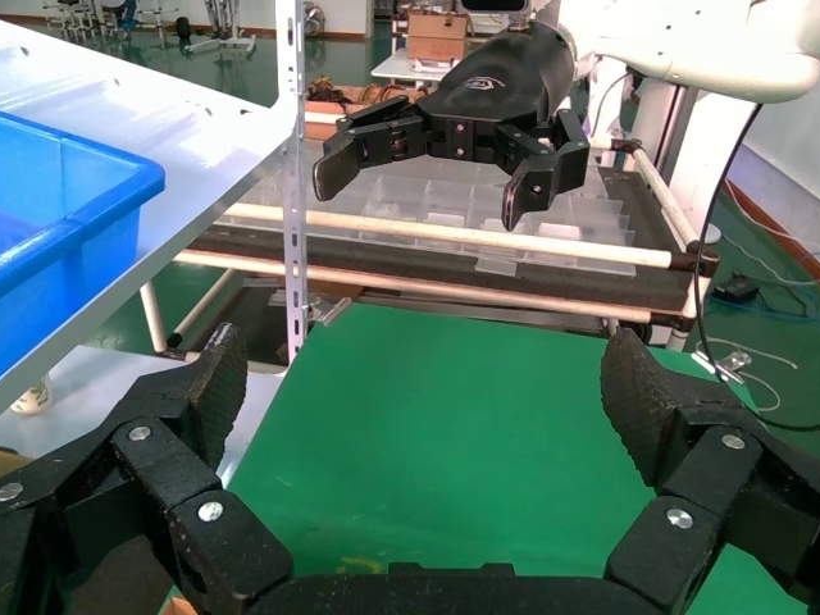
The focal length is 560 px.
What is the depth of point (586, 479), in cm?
58.7
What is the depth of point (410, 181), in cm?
120.5
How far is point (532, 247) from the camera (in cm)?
93.5
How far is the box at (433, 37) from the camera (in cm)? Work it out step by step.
True span ≈ 33.2 cm
Opposite edges: (408, 37), (465, 37)
Apparent span = 465 - 408 = 57 px
Depth = focal length · true span / apparent span = 560 · 33.2 / 57 = 326.2 cm
